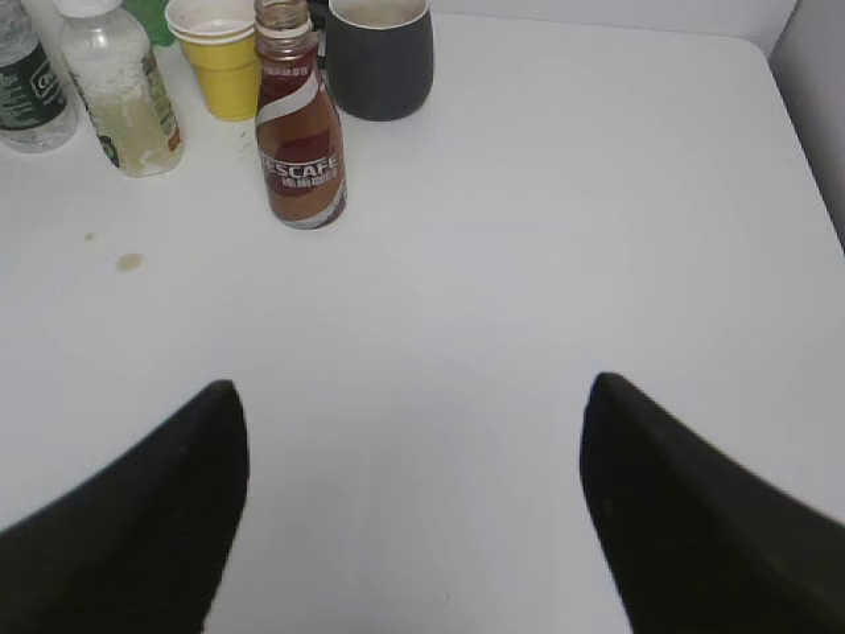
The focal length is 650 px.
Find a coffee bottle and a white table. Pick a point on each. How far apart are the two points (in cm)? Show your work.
Coffee bottle: at (299, 131), depth ≈ 39.7 cm
White table: at (553, 238), depth ≈ 45.9 cm
Gap in the image plane ≈ 17.9 cm
Depth gap = 45.9 − 39.7 = 6.2 cm
Straight-line distance = √(gap in the image plane² + depth gap²) = √(17.9² + 6.2²) = 18.9 cm
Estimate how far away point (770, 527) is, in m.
0.073
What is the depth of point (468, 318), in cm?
41.5
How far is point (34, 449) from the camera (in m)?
0.355
